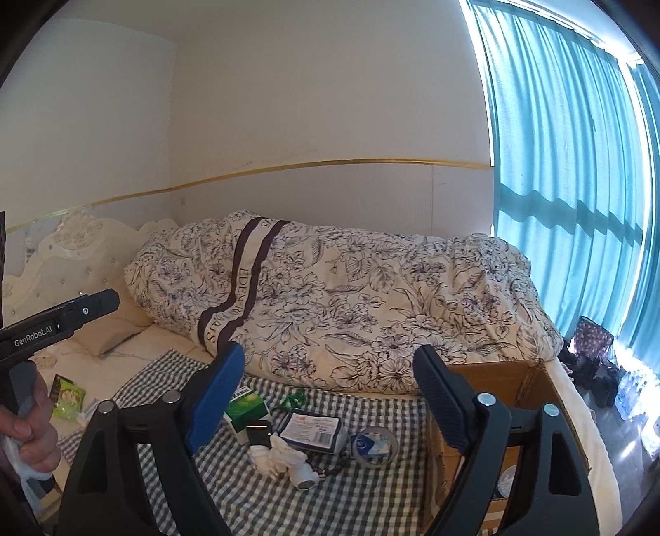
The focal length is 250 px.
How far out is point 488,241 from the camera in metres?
0.753

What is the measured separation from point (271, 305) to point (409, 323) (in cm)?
44.2

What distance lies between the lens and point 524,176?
3.282ft

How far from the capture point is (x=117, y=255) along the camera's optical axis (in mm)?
1080

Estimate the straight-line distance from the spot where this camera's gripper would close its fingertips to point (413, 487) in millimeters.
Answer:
396

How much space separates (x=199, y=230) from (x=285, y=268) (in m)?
0.485

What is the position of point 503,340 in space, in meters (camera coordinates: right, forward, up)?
(0.413, 0.489, -0.151)

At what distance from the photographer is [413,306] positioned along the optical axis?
2.256ft

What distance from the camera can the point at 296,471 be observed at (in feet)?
1.115

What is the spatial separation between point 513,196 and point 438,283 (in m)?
0.900

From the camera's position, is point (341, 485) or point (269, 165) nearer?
point (341, 485)

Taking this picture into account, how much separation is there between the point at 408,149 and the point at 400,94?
0.994 ft

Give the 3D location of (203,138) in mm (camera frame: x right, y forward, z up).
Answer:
(-844, 1370, 929)

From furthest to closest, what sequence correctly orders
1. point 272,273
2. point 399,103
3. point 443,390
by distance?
point 399,103 > point 272,273 > point 443,390

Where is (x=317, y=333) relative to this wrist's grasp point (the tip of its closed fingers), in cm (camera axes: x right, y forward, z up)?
(-3.4, 54.4, -11.5)

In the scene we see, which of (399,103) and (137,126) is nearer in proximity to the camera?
(399,103)

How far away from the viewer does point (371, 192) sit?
121.4cm

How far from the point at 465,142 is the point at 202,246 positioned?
1316 mm

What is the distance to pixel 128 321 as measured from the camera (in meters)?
0.800

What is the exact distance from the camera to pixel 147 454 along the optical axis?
34.1 centimetres

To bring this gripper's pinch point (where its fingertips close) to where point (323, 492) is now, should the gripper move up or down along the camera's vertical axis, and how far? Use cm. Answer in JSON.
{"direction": "down", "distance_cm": 33.4}

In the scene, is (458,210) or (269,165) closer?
(458,210)

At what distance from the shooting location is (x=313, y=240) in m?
0.931

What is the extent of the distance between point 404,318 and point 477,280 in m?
0.244

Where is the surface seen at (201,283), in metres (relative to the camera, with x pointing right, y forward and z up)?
(-0.501, 0.913, -0.023)

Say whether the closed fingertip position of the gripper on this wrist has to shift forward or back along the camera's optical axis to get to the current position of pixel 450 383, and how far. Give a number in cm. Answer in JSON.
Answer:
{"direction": "back", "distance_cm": 5.7}

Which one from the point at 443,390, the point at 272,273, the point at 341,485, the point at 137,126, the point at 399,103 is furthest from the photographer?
the point at 137,126
